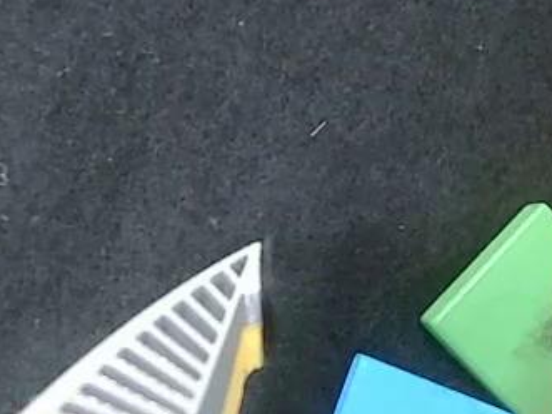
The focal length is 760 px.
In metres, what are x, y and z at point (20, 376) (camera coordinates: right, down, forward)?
(-0.049, 0.032, 0.152)

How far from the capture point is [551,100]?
6.41 inches

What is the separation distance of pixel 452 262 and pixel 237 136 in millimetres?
53

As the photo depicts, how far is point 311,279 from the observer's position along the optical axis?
157 mm

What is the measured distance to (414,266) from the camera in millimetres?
159

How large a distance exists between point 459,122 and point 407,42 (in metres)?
0.021

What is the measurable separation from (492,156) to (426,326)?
39 millimetres

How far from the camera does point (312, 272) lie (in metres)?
0.157

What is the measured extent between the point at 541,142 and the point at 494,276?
0.110 feet

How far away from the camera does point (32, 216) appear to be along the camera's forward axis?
0.500 ft

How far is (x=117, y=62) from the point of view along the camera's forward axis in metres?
0.155

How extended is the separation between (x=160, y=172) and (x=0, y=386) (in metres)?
0.050

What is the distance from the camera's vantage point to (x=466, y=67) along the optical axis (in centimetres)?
16.1

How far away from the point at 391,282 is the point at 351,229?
0.014 meters

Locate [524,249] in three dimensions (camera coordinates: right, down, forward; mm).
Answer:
(49, 8, 150)

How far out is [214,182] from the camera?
0.511 ft

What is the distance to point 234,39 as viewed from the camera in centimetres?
15.7

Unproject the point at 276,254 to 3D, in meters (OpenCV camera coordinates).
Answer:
(0.000, 0.010, 0.157)
